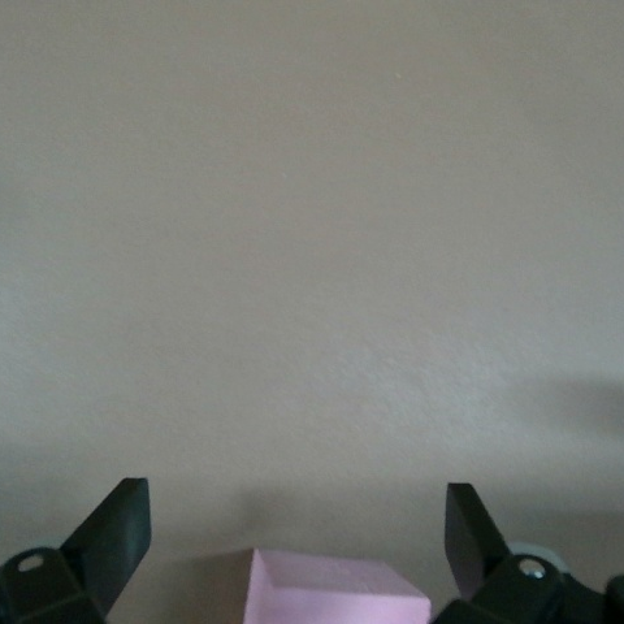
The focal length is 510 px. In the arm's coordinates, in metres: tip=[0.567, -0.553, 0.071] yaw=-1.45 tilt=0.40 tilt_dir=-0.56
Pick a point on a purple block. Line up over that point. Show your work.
Purple block: at (295, 588)
Where the gripper would land: (268, 485)
Gap right in the image: about 0.002 m
Gap up in the image: about -0.030 m
Image right, in the arm's axes = (cos(yaw), sin(yaw)) = (cos(-1.45), sin(-1.45)) = (0.121, -0.993)
Image up, in the arm's axes = (-sin(yaw), cos(yaw)) = (0.993, 0.121)
Move = gap right * image right + gap up * image up = 0.002 * (0.121, -0.993) + (-0.030) * (0.993, 0.121) = (-0.030, -0.006) m
Target = tip + move = (0.567, -0.553) + (-0.030, -0.006) = (0.537, -0.559) m
Length of the move = sqrt((-0.030)^2 + (-0.006)^2) = 0.031 m
Lined up to begin with (within 0.02 m)? 0.031 >= 0.02, so no
